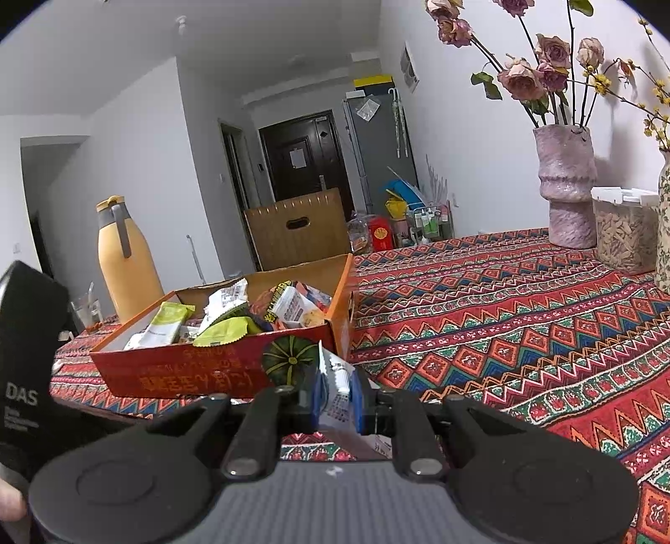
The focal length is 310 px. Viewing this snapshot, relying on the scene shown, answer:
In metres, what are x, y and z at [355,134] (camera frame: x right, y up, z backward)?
(0.190, 1.636, -2.726)

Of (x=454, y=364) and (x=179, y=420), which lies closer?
(x=179, y=420)

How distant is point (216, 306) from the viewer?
30.8 cm

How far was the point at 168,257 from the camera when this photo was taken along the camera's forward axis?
9.312 feet

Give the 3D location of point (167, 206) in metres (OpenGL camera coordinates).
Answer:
(-1.657, 0.940, -2.637)

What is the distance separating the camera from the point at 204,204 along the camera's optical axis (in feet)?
8.73

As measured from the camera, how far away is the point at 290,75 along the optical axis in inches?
140.52

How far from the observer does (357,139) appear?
9.013ft

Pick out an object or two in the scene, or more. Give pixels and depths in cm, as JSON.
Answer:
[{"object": "brown cardboard box", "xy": [297, 226], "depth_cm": 124.5}, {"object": "small white packet", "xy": [335, 377], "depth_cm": 12.7}]

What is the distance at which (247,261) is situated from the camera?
3541 millimetres

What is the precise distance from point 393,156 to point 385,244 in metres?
1.38

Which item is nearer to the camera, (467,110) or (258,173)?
(467,110)

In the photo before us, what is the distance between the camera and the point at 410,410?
82mm

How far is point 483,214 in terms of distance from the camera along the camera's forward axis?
132.1 centimetres

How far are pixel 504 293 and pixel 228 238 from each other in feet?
10.26

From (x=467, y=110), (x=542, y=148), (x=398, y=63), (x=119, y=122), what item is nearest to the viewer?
(x=542, y=148)

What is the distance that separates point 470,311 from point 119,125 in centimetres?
365.8

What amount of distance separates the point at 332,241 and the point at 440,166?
1.18 m
